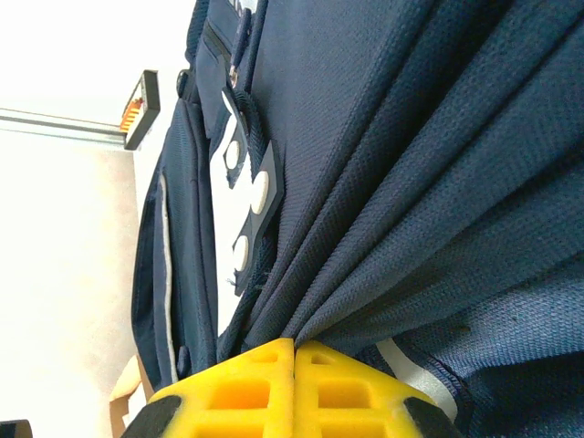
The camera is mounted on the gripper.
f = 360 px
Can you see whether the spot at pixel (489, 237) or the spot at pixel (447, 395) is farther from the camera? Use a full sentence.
Depth comparison of the spot at pixel (489, 237) and the spot at pixel (447, 395): the farther is the spot at pixel (447, 395).
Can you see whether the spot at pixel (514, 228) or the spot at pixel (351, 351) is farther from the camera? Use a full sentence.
Depth comparison of the spot at pixel (514, 228) and the spot at pixel (351, 351): the farther is the spot at pixel (351, 351).
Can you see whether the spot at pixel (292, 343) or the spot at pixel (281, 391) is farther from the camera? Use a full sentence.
Depth comparison of the spot at pixel (292, 343) and the spot at pixel (281, 391): the farther is the spot at pixel (292, 343).
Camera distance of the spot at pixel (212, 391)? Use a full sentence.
The camera is separated from the spot at pixel (212, 391) by 68 millimeters.
